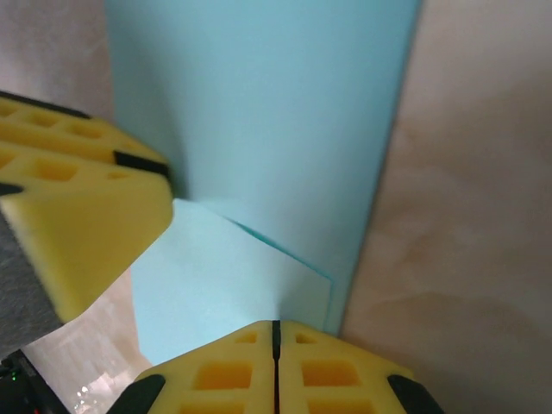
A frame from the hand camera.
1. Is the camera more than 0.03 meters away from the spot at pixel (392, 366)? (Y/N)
Y
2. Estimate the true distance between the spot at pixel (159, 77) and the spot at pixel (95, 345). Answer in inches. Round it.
7 inches
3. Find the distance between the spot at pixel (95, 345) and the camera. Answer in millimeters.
215 millimeters
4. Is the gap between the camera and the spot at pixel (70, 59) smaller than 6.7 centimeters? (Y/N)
N
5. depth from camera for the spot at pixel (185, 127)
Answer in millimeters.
97 millimeters
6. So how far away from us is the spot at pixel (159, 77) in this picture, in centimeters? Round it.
10 centimeters
